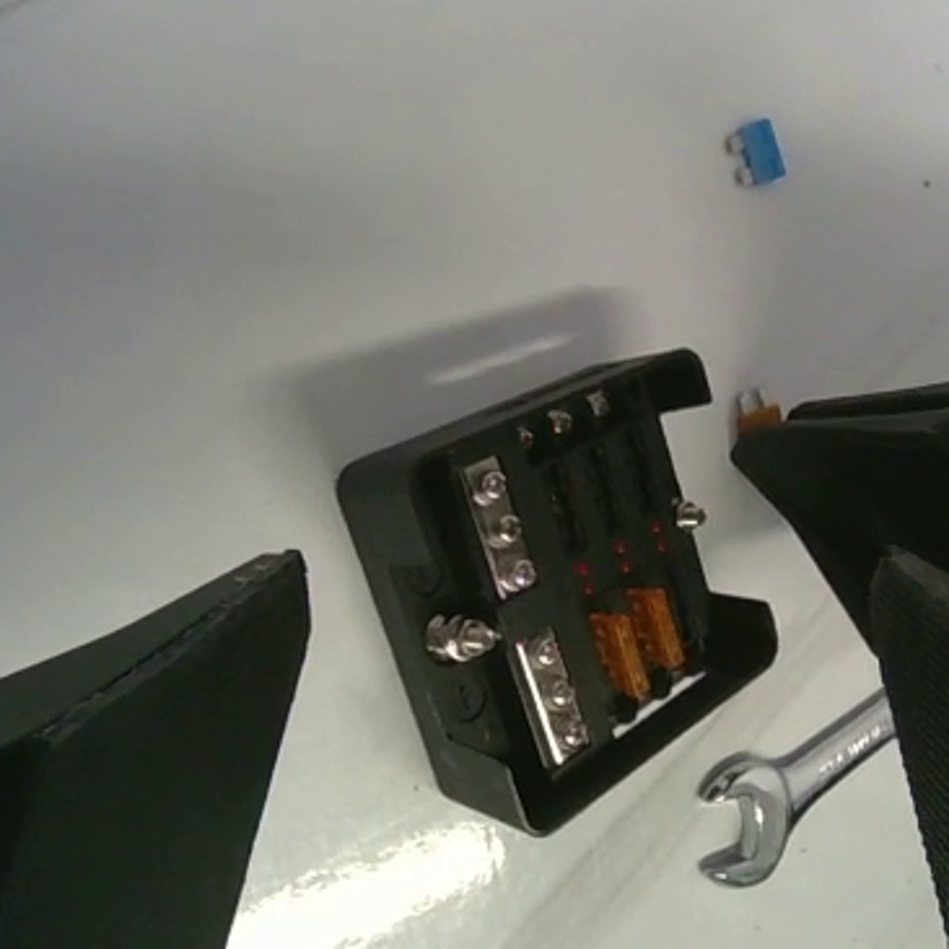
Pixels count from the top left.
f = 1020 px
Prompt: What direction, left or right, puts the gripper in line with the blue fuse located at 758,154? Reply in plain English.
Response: To reach the blue fuse located at 758,154, the hand has to go right.

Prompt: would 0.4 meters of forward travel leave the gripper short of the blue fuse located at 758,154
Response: no

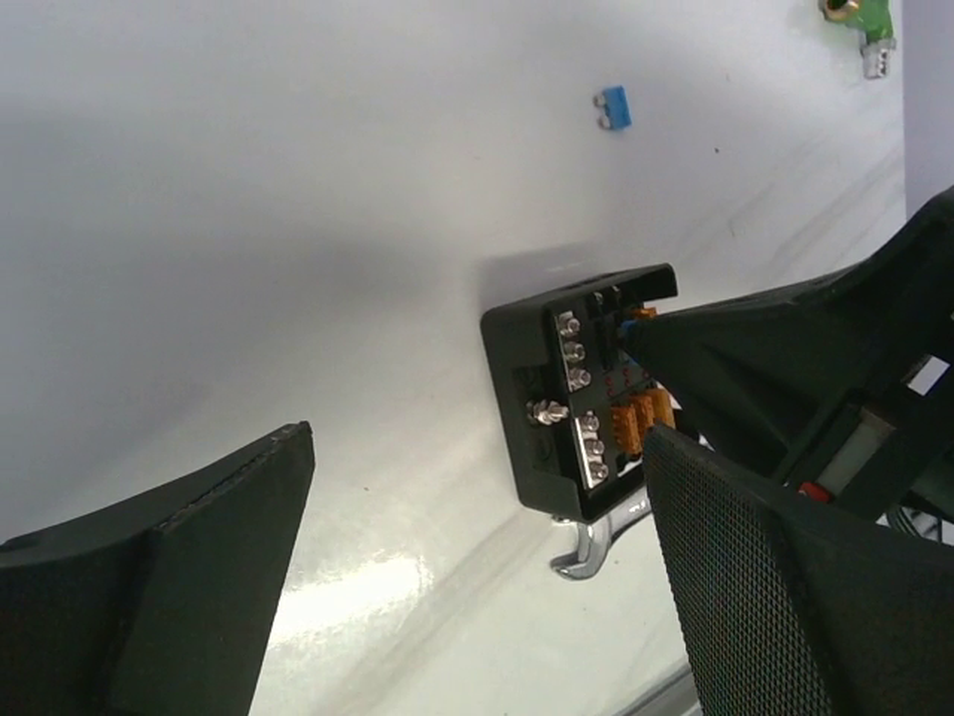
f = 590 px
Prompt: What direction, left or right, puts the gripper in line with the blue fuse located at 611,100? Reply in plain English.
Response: To reach the blue fuse located at 611,100, the hand has to go right.

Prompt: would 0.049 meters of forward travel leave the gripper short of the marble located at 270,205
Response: yes

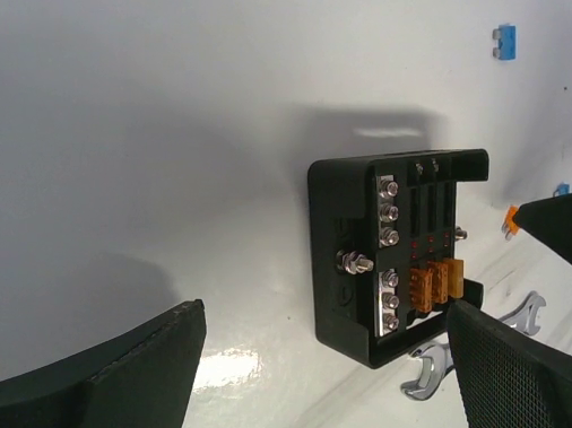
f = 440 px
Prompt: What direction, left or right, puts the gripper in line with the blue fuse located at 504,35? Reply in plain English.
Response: To reach the blue fuse located at 504,35, the hand has to go right.

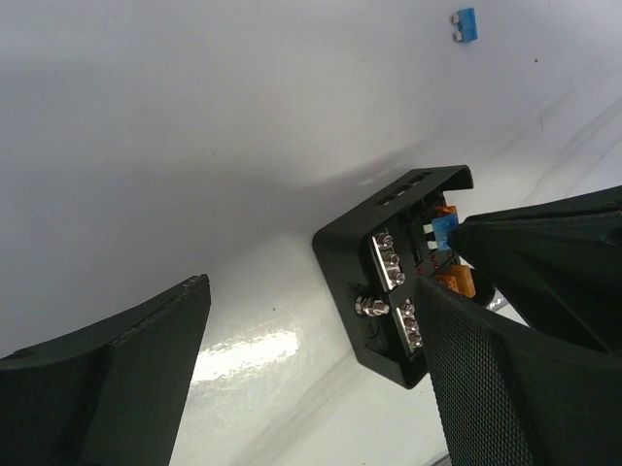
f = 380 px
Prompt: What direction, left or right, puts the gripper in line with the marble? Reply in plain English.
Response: To reach the marble, the hand has to go left.

